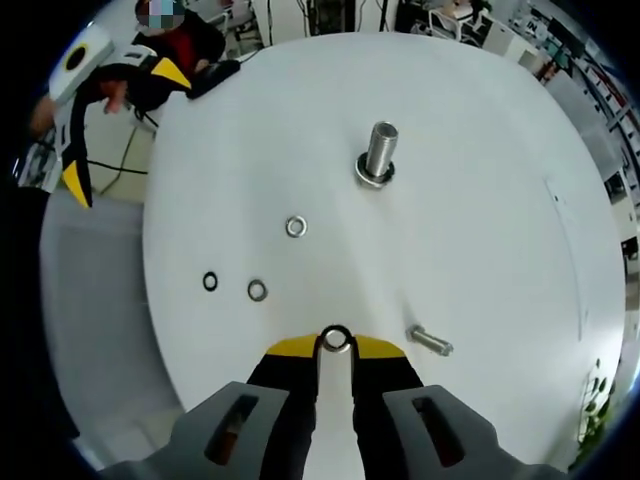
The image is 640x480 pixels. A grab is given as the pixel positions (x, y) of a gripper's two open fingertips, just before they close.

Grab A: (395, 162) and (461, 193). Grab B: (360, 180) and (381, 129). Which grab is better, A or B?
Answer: B

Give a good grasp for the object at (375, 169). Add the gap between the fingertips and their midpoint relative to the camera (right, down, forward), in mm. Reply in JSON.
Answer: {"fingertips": [[339, 147], [413, 177]], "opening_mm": 64, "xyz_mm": [38, -66, 155]}

